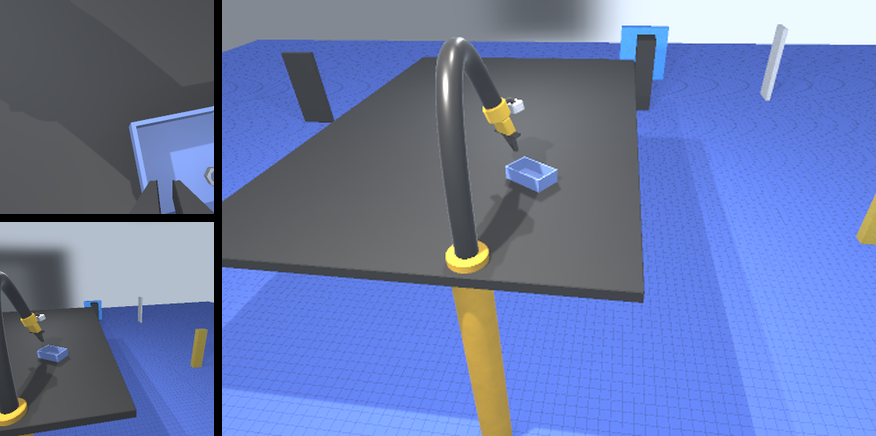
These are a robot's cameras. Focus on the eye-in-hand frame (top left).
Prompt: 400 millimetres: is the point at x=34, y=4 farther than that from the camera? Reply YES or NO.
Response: NO

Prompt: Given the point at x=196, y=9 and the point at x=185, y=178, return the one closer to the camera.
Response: the point at x=185, y=178

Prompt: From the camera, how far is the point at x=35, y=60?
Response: 185 millimetres

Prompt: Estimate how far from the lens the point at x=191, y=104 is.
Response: 169 millimetres

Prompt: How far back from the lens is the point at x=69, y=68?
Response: 182 millimetres

